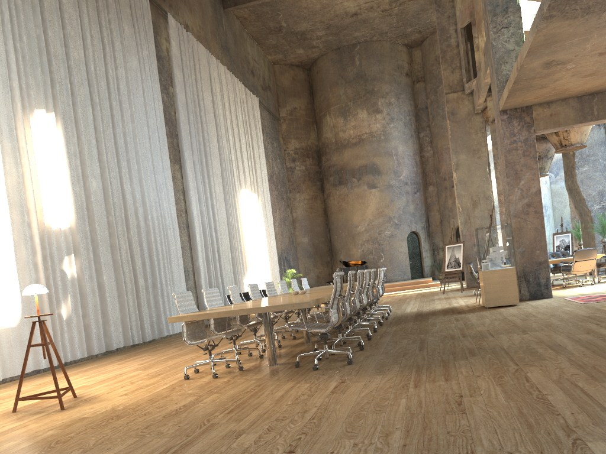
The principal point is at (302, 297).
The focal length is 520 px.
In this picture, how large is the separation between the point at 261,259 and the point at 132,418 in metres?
15.4

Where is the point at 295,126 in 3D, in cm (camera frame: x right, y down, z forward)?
(-37, -846, 2570)

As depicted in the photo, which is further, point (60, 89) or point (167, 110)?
point (167, 110)

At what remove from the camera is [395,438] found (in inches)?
119

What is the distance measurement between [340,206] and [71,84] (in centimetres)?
1662

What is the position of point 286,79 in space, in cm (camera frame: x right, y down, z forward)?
(-80, -1071, 2555)

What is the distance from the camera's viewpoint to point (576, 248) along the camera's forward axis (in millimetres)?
20063

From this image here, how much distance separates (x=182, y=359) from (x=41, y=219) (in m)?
3.41

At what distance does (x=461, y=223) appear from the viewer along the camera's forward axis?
17.4 m

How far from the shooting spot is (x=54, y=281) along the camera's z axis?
878cm

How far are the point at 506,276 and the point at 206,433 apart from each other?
25.2ft

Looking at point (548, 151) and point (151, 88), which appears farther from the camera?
point (548, 151)

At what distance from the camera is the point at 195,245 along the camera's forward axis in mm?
14300

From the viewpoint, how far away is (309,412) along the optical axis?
387 cm

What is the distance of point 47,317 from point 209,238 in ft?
23.3

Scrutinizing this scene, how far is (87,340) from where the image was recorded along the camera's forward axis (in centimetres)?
947

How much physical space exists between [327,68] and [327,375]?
75.0 ft

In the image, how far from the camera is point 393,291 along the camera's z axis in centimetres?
2196

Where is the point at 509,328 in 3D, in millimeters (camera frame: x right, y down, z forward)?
(2729, 420, 6881)

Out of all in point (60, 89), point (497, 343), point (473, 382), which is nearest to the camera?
point (473, 382)

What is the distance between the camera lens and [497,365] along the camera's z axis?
471 centimetres

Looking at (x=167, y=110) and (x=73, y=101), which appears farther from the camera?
(x=167, y=110)

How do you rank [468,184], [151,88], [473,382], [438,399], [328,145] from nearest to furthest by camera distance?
[438,399] < [473,382] < [151,88] < [468,184] < [328,145]
